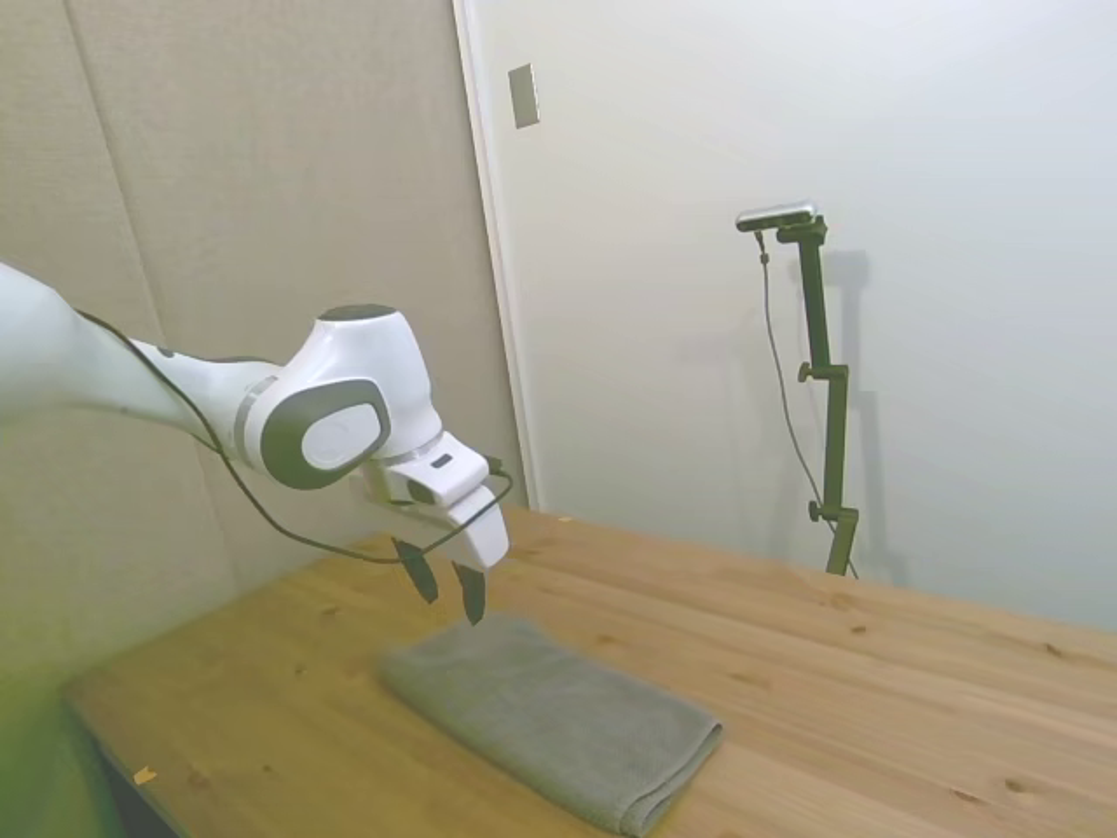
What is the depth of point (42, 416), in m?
0.43
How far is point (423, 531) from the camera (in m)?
0.69
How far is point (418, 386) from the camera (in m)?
0.62
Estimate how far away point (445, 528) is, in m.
0.66
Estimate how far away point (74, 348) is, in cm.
43.1
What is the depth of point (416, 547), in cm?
74.9
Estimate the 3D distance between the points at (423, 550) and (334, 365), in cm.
27.2
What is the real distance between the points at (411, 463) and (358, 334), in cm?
13.0
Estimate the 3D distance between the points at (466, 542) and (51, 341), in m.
0.36
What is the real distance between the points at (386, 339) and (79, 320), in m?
0.22
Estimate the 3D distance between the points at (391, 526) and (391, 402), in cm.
17.9
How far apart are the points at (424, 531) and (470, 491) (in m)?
0.08
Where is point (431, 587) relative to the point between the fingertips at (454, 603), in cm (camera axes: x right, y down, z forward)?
-2.8, -1.3, 1.6
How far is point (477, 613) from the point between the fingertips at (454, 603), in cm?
4.1
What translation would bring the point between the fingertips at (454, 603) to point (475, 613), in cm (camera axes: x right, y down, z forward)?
2.7, 0.2, -3.2
